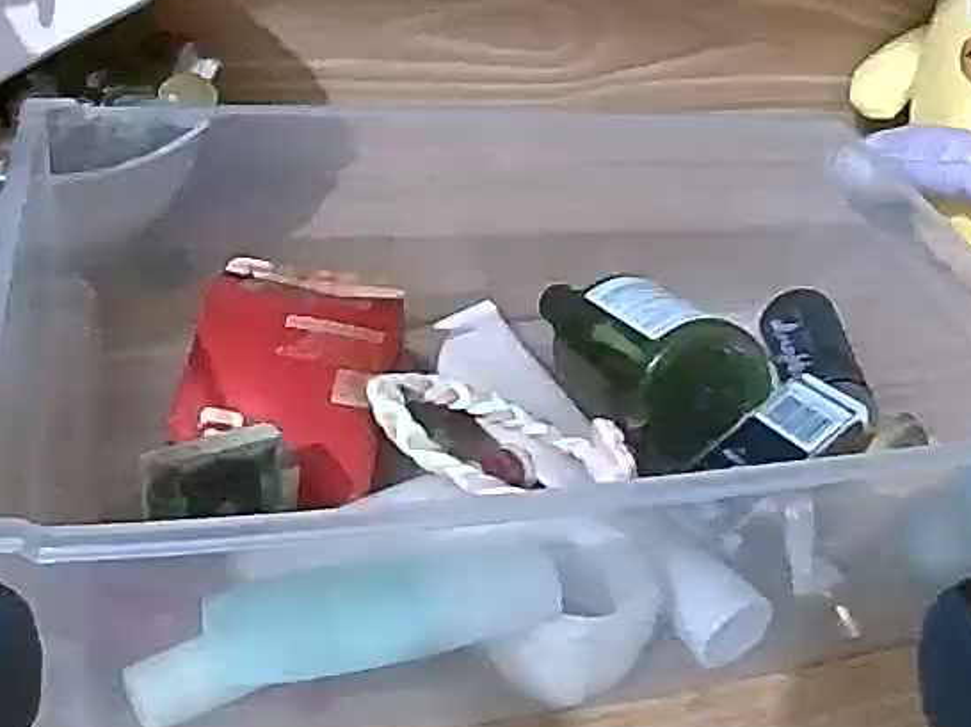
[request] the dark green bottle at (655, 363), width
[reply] The dark green bottle at (655, 363): about 5.5 cm.
